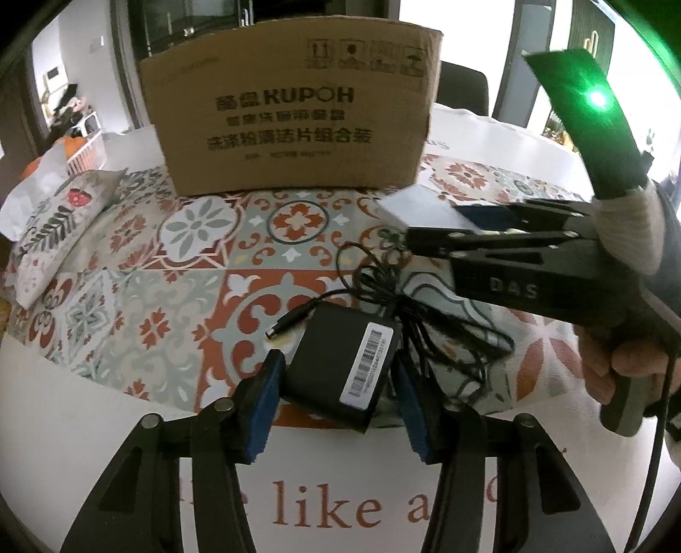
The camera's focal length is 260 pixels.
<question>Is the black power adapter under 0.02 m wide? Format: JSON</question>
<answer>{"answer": false}</answer>
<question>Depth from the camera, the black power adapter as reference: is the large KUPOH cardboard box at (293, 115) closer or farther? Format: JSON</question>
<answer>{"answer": "farther"}</answer>
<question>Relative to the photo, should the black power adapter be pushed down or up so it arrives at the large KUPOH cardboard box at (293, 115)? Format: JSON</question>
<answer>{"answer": "up"}</answer>
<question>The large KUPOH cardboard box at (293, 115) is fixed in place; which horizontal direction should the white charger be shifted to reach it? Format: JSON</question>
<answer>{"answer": "left"}</answer>
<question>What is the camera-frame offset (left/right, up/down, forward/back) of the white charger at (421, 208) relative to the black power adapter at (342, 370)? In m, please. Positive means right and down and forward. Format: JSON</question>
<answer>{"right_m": 0.058, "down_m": -0.092, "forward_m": 0.071}</answer>
